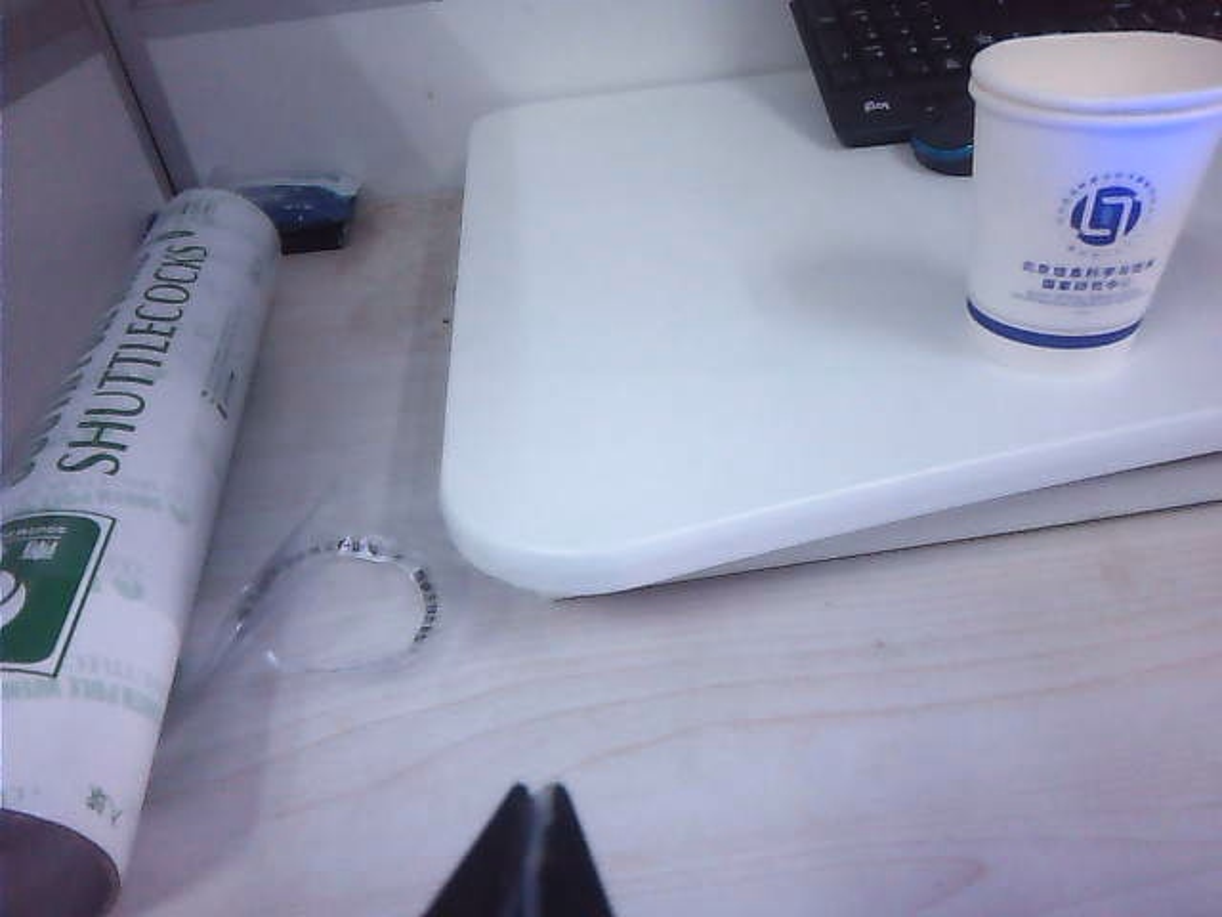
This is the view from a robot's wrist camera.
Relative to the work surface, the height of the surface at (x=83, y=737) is 0.049 metres.
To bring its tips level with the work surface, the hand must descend 0.133 metres.
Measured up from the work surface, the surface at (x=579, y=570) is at 0.052 metres.
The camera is 0.220 metres above the work surface.
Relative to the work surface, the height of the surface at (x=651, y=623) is 0.000 metres.
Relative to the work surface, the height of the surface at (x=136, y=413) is 0.063 metres.
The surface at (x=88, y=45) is 0.131 metres above the work surface.
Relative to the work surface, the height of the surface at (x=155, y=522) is 0.050 metres.
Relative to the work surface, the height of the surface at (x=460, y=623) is 0.000 metres.
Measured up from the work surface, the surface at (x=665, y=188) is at 0.058 metres.
